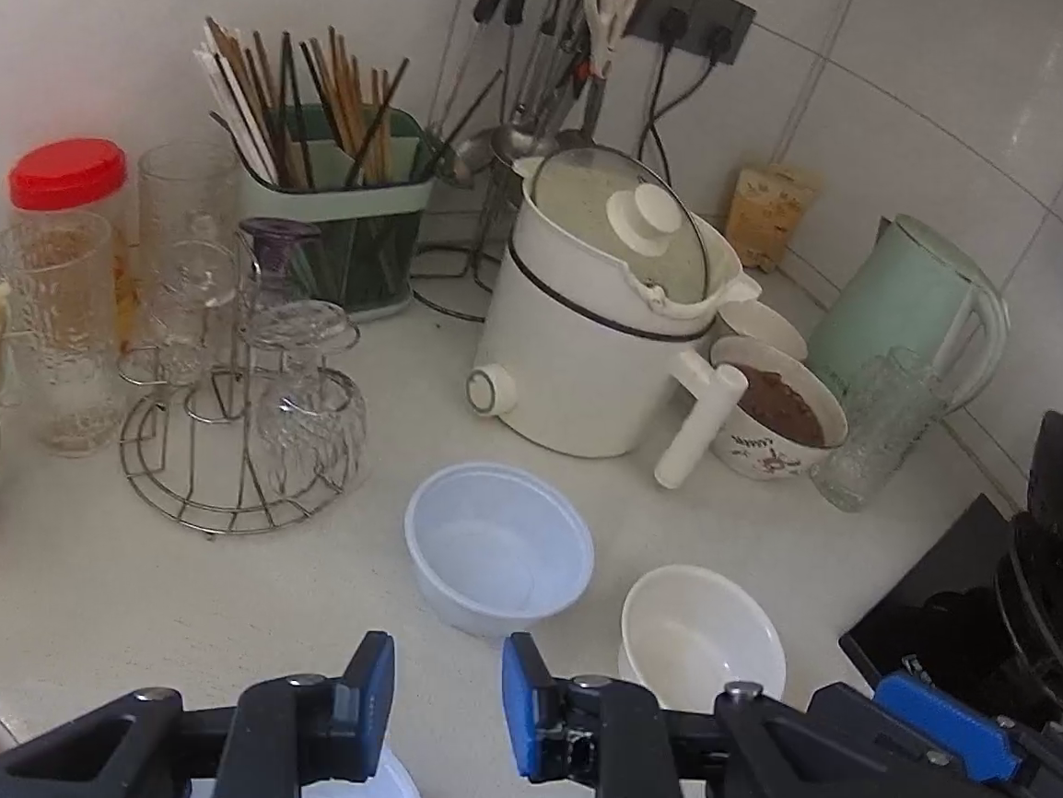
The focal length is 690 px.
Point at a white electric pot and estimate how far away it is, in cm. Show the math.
Position in the image: (580, 340)
Edges: (508, 246), (671, 380)
Apparent size = √((671 - 508)² + (380 - 246)²) = 211 px
Physical size ≈ 15.4 cm
Depth = focal length · physical size / apparent size = 690 · 15.4 / 211 = 50.4 cm
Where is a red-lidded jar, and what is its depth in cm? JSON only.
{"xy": [74, 173], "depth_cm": 39.0}
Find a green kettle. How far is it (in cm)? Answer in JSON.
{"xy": [918, 294], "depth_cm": 57.8}
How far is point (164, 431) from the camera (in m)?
0.47
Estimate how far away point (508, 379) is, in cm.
52.4
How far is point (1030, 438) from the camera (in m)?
0.69
